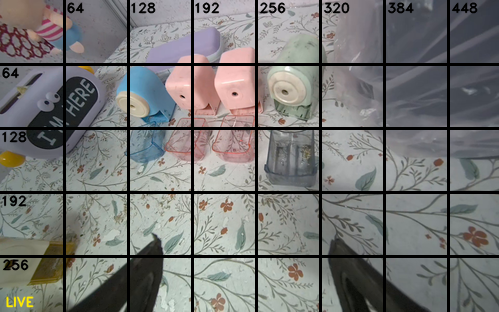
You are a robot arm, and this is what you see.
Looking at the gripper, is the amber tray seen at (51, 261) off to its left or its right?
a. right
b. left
b
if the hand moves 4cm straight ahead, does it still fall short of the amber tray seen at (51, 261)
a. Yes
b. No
a
